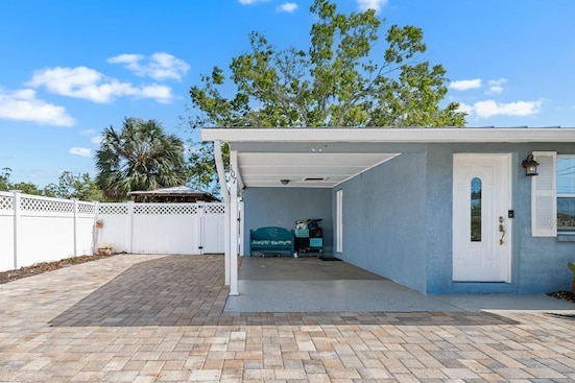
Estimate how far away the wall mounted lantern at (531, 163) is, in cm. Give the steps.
Edges: (530, 153), (530, 176)
Actual span ≈ 33.9 cm
Apparent span = 176 - 153 = 23 px
Focal length ≈ 360 px
Distance = focal length * actual span / apparent span = 360 * 33.9 / 23 = 530.6 cm
